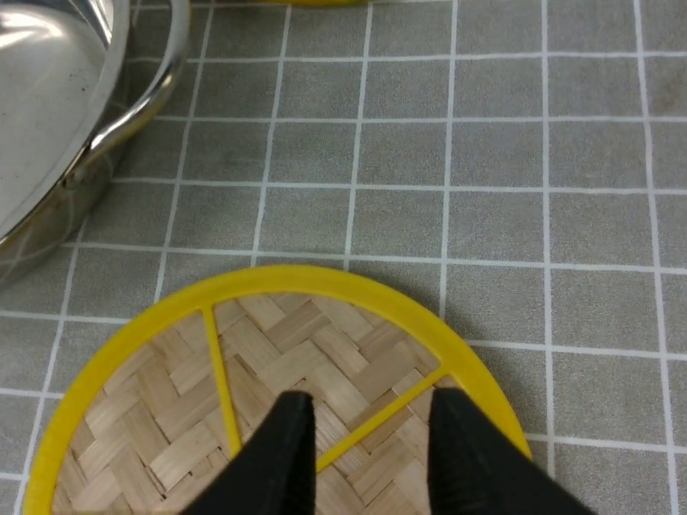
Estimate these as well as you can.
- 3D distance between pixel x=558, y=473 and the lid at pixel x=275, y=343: 0.14 meters
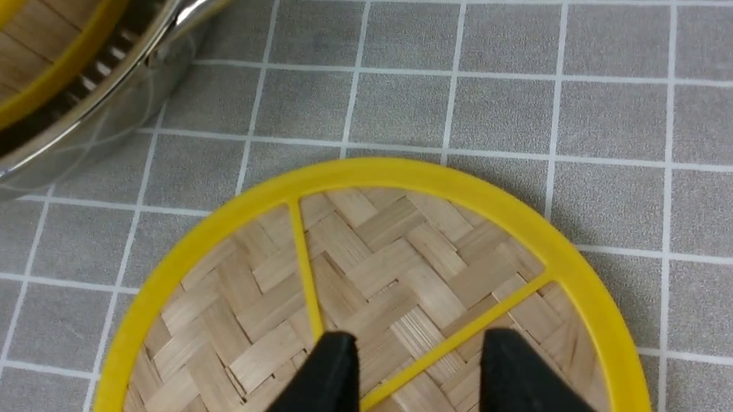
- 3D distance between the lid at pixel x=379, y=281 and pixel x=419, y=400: 0.05 meters
